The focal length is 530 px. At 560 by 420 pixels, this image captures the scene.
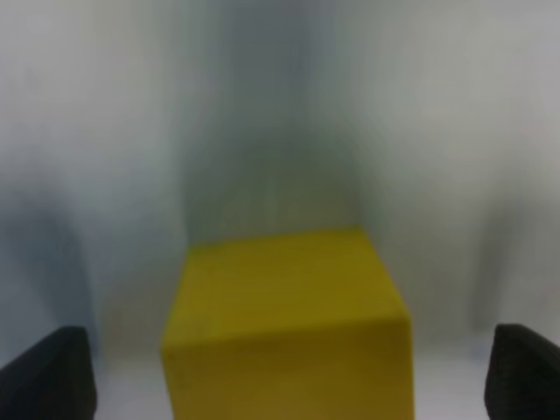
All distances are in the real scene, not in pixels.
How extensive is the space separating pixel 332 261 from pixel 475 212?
4.0cm

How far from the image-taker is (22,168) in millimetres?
118

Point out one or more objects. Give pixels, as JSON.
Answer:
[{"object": "yellow cube", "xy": [283, 324]}]

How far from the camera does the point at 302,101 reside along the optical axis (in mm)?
117

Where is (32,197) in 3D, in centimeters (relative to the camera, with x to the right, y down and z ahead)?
(-5.7, -0.4, 12.0)

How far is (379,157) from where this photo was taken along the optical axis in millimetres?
123

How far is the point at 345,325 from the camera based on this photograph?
92mm

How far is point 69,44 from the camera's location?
110 mm

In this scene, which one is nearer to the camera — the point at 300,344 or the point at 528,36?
the point at 300,344

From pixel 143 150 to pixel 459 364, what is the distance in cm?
9.8

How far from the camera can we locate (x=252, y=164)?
12.2cm

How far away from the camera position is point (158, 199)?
12.3 cm

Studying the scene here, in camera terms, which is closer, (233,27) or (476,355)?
(233,27)

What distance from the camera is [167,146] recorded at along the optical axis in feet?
0.390

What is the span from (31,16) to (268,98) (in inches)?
1.98

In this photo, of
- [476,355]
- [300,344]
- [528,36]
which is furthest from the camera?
[476,355]

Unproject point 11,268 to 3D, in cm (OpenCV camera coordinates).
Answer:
(-6.4, 1.3, 12.5)

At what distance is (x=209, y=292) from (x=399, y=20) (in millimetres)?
69
